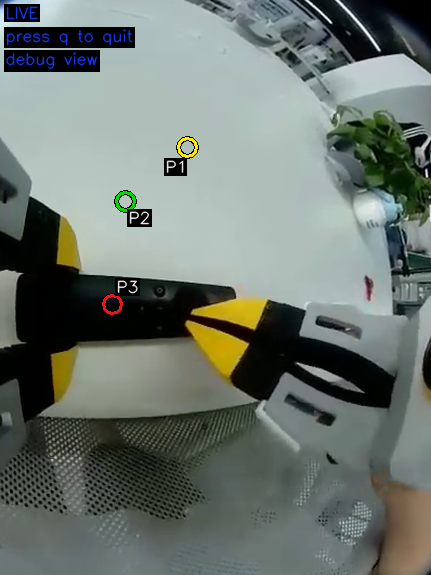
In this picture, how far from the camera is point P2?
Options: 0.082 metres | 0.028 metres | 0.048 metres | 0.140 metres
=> 0.140 metres
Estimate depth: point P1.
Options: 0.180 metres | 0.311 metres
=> 0.180 metres
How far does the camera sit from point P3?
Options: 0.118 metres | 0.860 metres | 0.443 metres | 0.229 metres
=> 0.118 metres
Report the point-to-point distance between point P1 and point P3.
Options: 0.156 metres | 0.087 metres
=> 0.156 metres
